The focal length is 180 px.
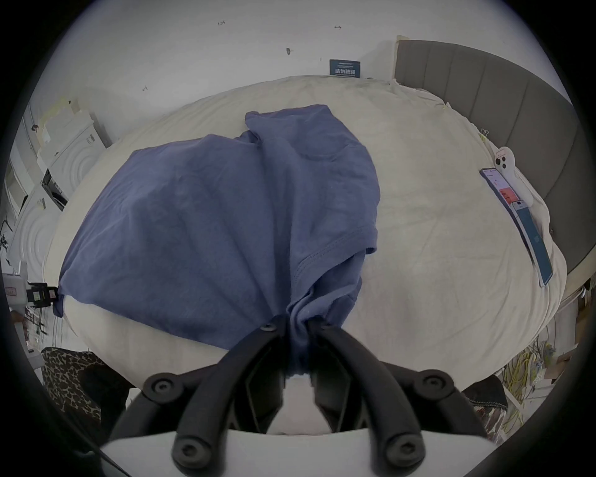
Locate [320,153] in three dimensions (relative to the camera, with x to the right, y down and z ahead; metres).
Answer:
(0.027, -0.106, 0.202)

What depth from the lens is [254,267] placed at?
14.8 centimetres

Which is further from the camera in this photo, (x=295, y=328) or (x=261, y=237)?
(x=261, y=237)

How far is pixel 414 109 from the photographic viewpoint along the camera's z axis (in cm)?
30.9

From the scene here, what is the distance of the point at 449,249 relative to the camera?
0.136 meters

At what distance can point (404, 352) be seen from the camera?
0.341ft

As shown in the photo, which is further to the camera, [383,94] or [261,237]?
[383,94]

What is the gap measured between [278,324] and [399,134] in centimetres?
33.1

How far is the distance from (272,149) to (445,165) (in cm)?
26.4

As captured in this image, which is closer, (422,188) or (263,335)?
(263,335)

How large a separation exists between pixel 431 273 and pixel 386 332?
0.069 meters

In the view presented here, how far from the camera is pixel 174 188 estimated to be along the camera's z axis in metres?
0.207

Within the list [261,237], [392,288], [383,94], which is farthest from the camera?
[383,94]

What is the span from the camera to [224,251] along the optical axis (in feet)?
0.519

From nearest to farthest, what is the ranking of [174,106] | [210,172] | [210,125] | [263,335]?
[263,335]
[210,172]
[210,125]
[174,106]

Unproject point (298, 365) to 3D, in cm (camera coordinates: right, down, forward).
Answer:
(0.0, 7.4, 8.5)

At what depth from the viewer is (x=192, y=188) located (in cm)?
20.3

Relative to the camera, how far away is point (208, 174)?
0.209m

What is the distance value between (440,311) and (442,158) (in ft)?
0.800

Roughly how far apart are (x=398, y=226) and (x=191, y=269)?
21.0cm

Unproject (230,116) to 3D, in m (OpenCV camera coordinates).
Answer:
(-0.165, -0.296, 0.339)

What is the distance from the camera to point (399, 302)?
0.405ft

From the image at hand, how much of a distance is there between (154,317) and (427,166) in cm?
39.4
